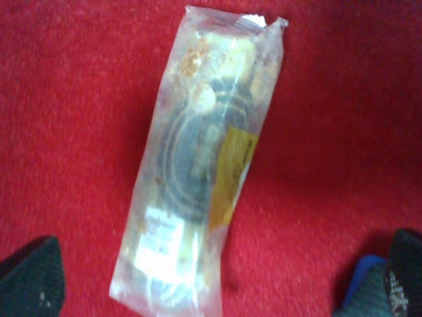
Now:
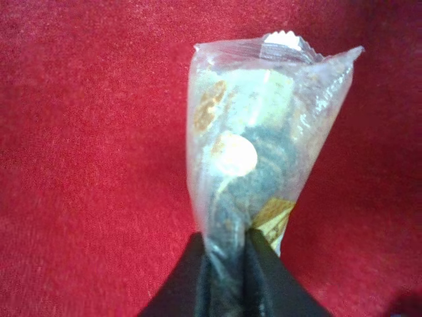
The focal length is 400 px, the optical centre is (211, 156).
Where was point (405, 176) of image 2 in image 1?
[381, 113]
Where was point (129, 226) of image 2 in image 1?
[90, 161]
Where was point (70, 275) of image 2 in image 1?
[27, 212]
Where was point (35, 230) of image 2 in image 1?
out of view
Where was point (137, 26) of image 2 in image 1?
out of view
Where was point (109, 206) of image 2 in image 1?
[68, 139]
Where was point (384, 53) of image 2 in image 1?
out of view
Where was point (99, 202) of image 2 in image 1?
[56, 134]
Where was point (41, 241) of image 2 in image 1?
out of view
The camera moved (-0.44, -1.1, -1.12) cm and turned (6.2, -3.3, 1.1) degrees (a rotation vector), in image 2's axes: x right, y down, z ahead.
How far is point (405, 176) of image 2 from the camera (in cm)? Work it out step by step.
In image 1: (381, 113)
Lens distortion: small
Corrected for the turn = (381, 113) rotated by (-6.2, 3.3, -1.1) degrees = (407, 152)
Shift in y = 152 − 176 = -24 px
Pixels from centre = 152 − 156 = -4 px
Depth = (focal length × move down − pixels from centre × move ahead) ÷ shift = (400 × (-1.1) − (-4) × (-1.12)) ÷ (-24) = (-440 − 4.48) ÷ (-24) = -444.48 ÷ (-24) = 18.5 cm
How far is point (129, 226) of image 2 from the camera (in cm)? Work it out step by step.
In image 1: (90, 161)
Lens distortion: small
Corrected for the turn = (90, 161) rotated by (-6.2, 3.3, -1.1) degrees = (114, 206)
Shift in y = 206 − 226 = -20 px
Pixels from centre = 206 − 156 = 50 px
Depth = (focal length × move down − pixels from centre × move ahead) ÷ shift = (400 × (-1.1) − 50 × (-1.12)) ÷ (-20) = (-440 − (-56)) ÷ (-20) = -384 ÷ (-20) = 19.2 cm
